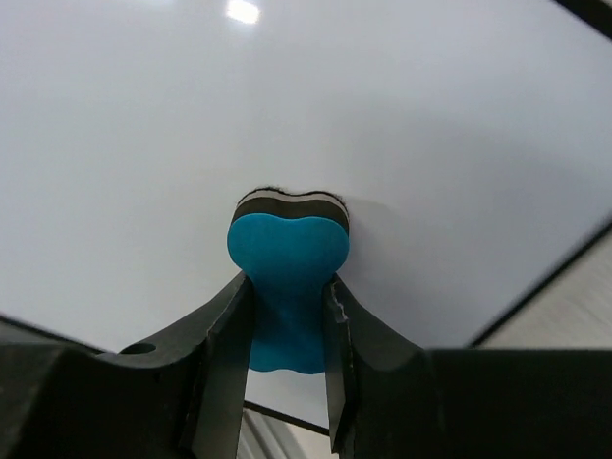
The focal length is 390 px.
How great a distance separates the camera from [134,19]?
0.120m

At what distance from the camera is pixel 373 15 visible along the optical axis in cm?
11.6

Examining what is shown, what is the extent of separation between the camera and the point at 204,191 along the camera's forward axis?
0.477 feet

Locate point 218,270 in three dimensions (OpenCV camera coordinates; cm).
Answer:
(-3.7, 1.8, 16.3)

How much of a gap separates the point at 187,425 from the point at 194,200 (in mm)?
99

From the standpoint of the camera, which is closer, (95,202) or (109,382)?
(109,382)

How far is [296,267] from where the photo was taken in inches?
4.87

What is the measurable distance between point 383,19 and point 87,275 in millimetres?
157

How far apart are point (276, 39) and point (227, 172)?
0.048 meters

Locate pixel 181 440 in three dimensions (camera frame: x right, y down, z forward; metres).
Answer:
(-0.021, 0.035, 0.063)

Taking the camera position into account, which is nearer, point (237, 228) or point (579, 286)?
point (237, 228)

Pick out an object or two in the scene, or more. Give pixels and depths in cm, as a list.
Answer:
- blue eraser (289, 253): 12.2 cm

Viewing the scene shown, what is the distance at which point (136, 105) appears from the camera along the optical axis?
134 millimetres

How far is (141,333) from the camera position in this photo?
7.16 inches

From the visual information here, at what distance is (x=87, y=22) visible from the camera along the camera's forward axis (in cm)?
12.1

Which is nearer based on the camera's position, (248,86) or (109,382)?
(109,382)

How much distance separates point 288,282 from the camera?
0.126 m

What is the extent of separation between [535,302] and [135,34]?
0.591 feet
